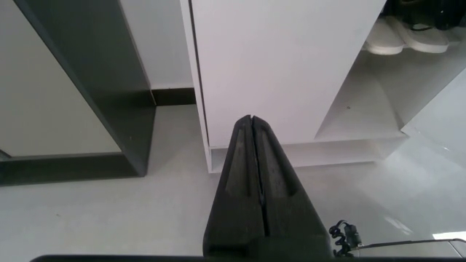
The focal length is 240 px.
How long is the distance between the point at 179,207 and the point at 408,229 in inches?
19.95

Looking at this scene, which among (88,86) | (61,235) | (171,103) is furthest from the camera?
(171,103)

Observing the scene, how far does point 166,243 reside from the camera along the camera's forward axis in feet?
1.60

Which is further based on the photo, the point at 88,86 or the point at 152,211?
the point at 152,211

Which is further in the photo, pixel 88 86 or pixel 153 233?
pixel 153 233

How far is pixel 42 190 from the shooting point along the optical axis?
538 mm

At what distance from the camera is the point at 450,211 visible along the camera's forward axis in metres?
0.54

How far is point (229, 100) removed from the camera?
0.38 m

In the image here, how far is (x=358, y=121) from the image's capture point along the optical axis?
1.698 feet

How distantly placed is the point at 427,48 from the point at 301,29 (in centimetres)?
21.1

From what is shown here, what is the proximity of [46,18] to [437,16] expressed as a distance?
52.8cm

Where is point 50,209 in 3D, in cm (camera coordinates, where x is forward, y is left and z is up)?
(51.8, 40.4, -17.0)

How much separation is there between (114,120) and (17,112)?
13.5cm

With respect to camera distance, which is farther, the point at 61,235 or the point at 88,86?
the point at 61,235

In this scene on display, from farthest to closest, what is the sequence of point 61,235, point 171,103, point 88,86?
point 171,103, point 61,235, point 88,86

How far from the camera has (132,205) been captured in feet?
1.73

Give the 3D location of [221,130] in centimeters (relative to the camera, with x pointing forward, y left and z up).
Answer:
(43.4, 2.1, 0.6)

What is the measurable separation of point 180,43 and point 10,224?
537 mm

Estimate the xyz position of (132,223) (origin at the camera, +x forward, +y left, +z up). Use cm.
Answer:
(50.8, 21.6, -19.5)

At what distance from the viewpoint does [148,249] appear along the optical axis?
19.01 inches

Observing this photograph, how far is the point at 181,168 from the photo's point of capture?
580mm

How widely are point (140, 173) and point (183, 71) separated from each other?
272 millimetres

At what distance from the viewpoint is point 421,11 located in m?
0.36
